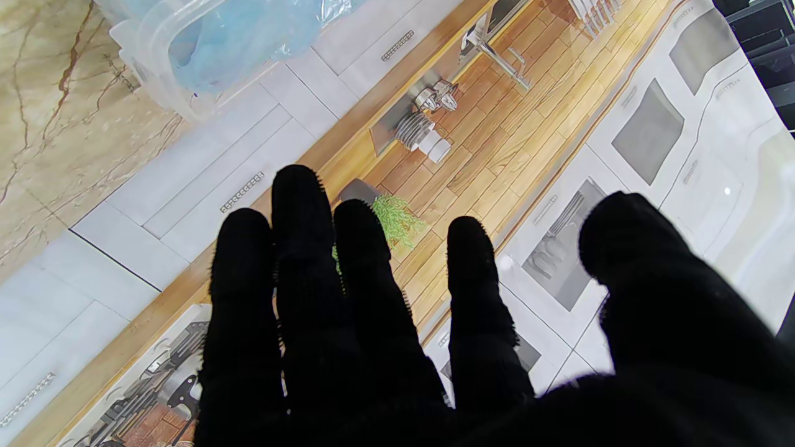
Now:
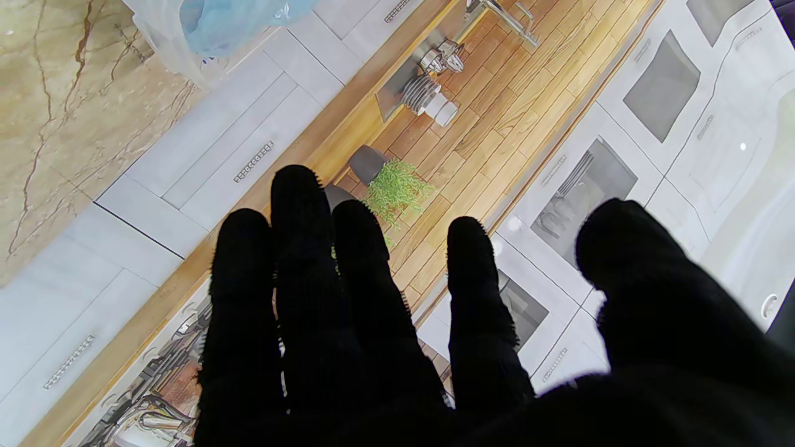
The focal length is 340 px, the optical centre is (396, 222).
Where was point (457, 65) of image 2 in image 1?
[451, 104]
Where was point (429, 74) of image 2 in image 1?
[423, 111]
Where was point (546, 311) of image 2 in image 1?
[539, 355]
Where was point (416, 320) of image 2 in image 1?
hidden
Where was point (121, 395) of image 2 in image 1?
[79, 440]
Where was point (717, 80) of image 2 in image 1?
[700, 127]
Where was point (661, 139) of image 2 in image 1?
[648, 182]
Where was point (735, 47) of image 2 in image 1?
[716, 96]
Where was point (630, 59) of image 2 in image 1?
[618, 104]
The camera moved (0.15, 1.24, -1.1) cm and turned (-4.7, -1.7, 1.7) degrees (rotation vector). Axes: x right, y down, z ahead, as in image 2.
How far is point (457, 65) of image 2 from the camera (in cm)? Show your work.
Same point in image 1: (451, 104)
Lens distortion: small
With the camera's turn undone = (451, 104) rotated by (4.7, 1.7, -1.7) degrees = (459, 69)
Disparity in y = 69 − 65 = 4 px, too small to triangulate
Depth by eye ≈ 57.7 cm
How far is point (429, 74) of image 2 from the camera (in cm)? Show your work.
Same point in image 1: (423, 111)
Lens distortion: small
With the camera's turn undone = (423, 111) rotated by (4.7, 1.7, -1.7) degrees = (430, 78)
Disparity in y = 78 − 74 = 4 px, too small to triangulate
Depth by eye ≈ 57.0 cm
